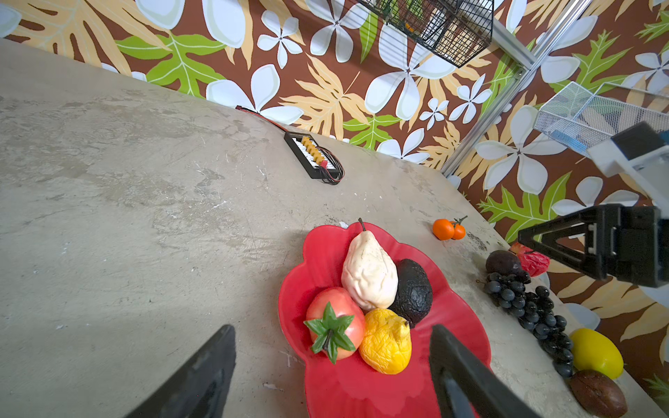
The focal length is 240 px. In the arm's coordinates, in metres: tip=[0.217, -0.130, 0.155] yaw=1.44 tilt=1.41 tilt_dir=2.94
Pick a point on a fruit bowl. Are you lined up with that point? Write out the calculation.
Fruit bowl: at (347, 389)
Where the gripper would land if lowered vertically: below the picture
Gap right in the picture ≈ 0.083 m
Gap up in the picture ≈ 0.037 m
Picture right, in the arm's axes = (cos(yaw), sin(yaw)) = (cos(1.44), sin(1.44)) = (0.130, 0.991)
Picture up, in the arm's axes = (-sin(yaw), cos(yaw)) = (-0.991, 0.130)
Move = gap right × picture right + gap up × picture up = 0.083 × (0.130, 0.991) + 0.037 × (-0.991, 0.130) = (-0.026, 0.087) m
Goal = tip + move = (0.217, -0.130) + (-0.026, 0.087) = (0.191, -0.043) m
Distance to move = √((-0.026)² + 0.087²) = 0.091 m
Lined up (within 0.02 m)? 0.091 ≥ 0.02, so no
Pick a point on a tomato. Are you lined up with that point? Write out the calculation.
Tomato: at (335, 295)
Where the gripper would land if lowered vertically: below the picture
Gap right in the picture ≈ 0.048 m
Gap up in the picture ≈ 0.090 m
Picture right, in the arm's axes = (cos(yaw), sin(yaw)) = (cos(1.44), sin(1.44)) = (0.130, 0.991)
Picture up, in the arm's axes = (-sin(yaw), cos(yaw)) = (-0.991, 0.130)
Move = gap right × picture right + gap up × picture up = 0.048 × (0.130, 0.991) + 0.090 × (-0.991, 0.130) = (-0.083, 0.059) m
Goal = tip + move = (0.217, -0.130) + (-0.083, 0.059) = (0.134, -0.071) m
Distance to move = √((-0.083)² + 0.059²) = 0.102 m
Lined up (within 0.02 m)? 0.102 ≥ 0.02, so no
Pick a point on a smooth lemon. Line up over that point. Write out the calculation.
Smooth lemon: at (384, 349)
Where the gripper would land if lowered vertically: below the picture
Gap right in the picture ≈ 0.107 m
Gap up in the picture ≈ 0.060 m
Picture right, in the arm's axes = (cos(yaw), sin(yaw)) = (cos(1.44), sin(1.44)) = (0.130, 0.991)
Picture up, in the arm's axes = (-sin(yaw), cos(yaw)) = (-0.991, 0.130)
Move = gap right × picture right + gap up × picture up = 0.107 × (0.130, 0.991) + 0.060 × (-0.991, 0.130) = (-0.046, 0.114) m
Goal = tip + move = (0.217, -0.130) + (-0.046, 0.114) = (0.171, -0.016) m
Distance to move = √((-0.046)² + 0.114²) = 0.123 m
Lined up to begin with (within 0.02 m)? 0.123 ≥ 0.02, so no
